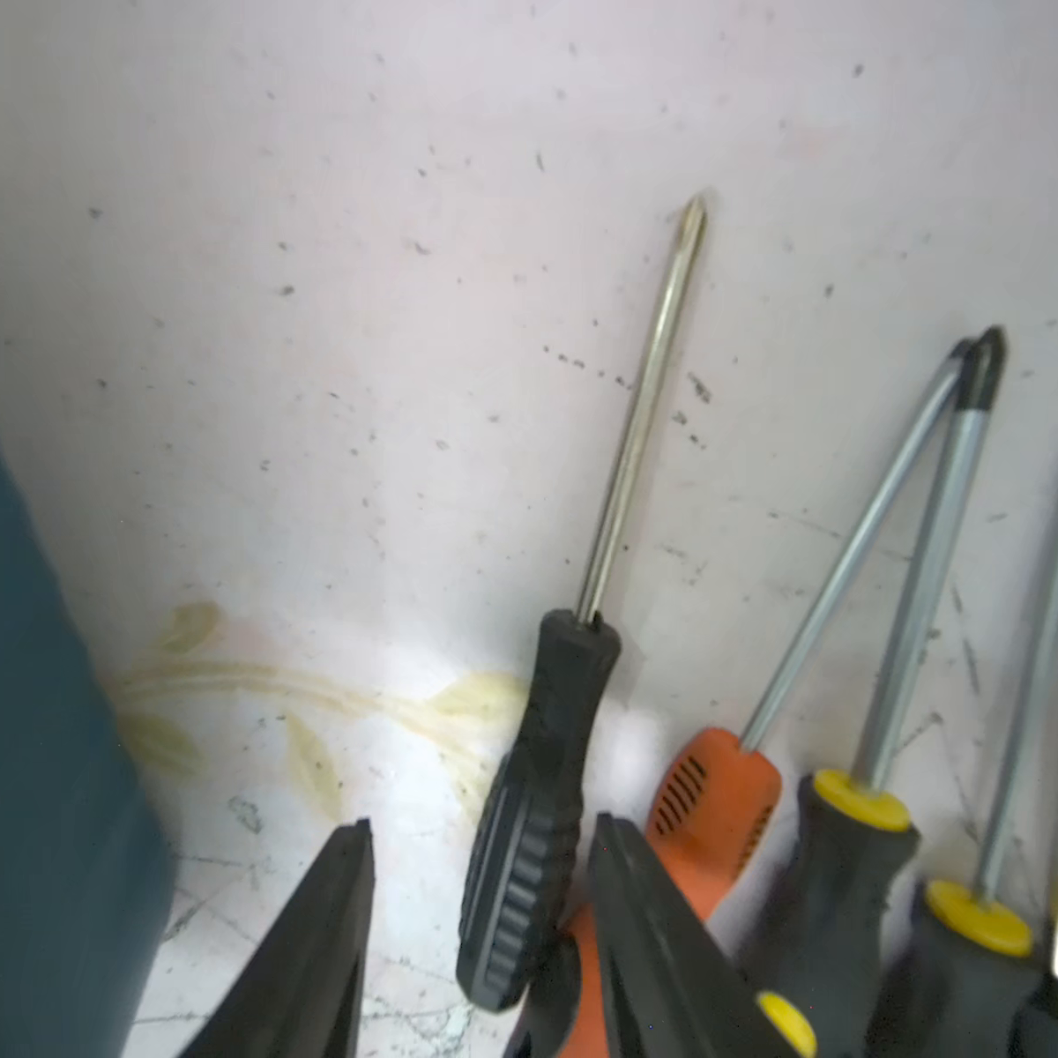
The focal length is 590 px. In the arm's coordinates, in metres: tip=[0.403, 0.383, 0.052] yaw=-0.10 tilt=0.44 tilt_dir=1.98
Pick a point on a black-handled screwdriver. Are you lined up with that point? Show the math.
Black-handled screwdriver: at (540, 798)
Spot straight below the gripper: (500, 797)
Error right in the image ≈ 0.008 m
Error up in the image ≈ 0.003 m
Image right, in the arm's axes = (cos(yaw), sin(yaw)) = (cos(-0.10), sin(-0.10)) = (0.995, -0.100)
Image up, in the arm's axes = (-sin(yaw), cos(yaw)) = (0.100, 0.995)
Move = error right × image right + error up × image up = 0.008 × (0.995, -0.100) + 0.003 × (0.100, 0.995) = (0.008, 0.002) m
Target = tip + move = (0.403, 0.383) + (0.008, 0.002) = (0.411, 0.385) m
Length of the move = √(0.008² + 0.002²) = 0.008 m
Lined up (within 0.02 m)? 0.008 < 0.02, so yes
